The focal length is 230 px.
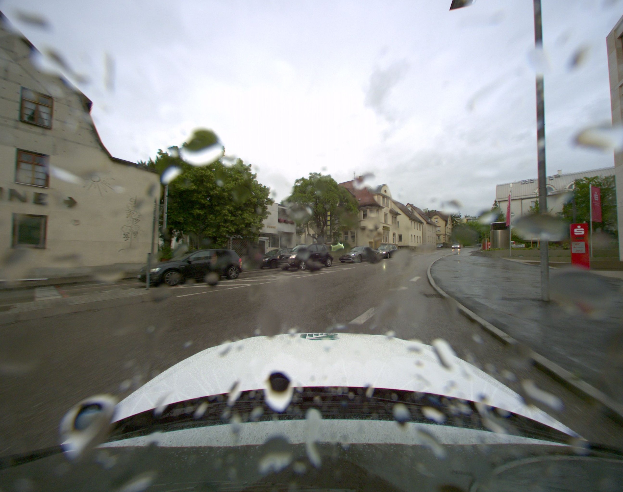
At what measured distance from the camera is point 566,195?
41758 millimetres

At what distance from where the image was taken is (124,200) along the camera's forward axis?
46.0 ft

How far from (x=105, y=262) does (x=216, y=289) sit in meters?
10.3

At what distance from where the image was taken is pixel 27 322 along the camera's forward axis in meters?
4.50

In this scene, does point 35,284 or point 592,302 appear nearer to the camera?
point 592,302

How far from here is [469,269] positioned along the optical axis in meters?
11.4

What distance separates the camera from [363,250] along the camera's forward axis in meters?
20.7

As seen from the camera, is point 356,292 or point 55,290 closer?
point 356,292

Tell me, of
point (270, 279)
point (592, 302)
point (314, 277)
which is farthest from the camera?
point (314, 277)

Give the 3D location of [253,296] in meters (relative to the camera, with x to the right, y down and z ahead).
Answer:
(-1.80, 1.47, 6.74)

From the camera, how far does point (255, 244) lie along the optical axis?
31.2m

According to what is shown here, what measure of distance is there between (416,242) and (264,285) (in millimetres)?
52964

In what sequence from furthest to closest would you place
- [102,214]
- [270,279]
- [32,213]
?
1. [102,214]
2. [32,213]
3. [270,279]

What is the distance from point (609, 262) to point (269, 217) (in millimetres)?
29067

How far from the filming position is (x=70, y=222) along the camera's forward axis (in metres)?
12.3

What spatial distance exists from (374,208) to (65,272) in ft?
116

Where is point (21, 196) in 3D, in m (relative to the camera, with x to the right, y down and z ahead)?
(-13.99, -2.24, 11.08)

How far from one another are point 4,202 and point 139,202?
509cm

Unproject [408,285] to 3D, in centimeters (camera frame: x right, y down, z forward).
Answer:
(335, 146, 839)

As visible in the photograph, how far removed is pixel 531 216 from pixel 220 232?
29.7 m

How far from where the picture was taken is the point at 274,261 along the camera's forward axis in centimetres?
1736

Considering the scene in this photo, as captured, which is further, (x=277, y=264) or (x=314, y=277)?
(x=277, y=264)

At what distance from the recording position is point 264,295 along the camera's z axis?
6.79 metres
